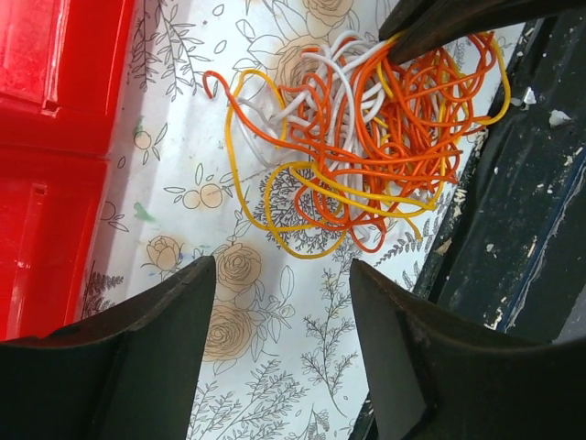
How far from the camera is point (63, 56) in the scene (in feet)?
0.379

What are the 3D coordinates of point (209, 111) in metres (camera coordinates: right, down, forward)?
(-0.037, -0.054, 0.174)

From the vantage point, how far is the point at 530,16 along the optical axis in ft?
0.421

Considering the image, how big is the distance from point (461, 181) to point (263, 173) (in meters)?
0.130

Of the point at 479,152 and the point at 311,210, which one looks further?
the point at 479,152

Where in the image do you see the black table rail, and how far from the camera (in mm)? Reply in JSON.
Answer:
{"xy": [522, 202], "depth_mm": 238}

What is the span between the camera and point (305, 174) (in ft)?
0.635

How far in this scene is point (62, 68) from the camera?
116mm

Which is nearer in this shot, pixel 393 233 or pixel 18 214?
pixel 18 214

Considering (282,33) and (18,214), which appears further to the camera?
(282,33)

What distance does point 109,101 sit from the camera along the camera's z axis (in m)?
0.132

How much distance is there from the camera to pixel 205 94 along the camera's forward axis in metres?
0.172

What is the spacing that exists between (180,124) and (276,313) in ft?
0.385

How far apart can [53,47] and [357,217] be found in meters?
0.142

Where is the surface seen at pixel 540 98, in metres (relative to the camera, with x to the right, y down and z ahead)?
(0.159, -0.078, 0.221)

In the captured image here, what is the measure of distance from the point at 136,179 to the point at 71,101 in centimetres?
5.7

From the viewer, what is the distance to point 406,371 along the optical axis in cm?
8.1

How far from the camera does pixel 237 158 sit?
0.183 meters
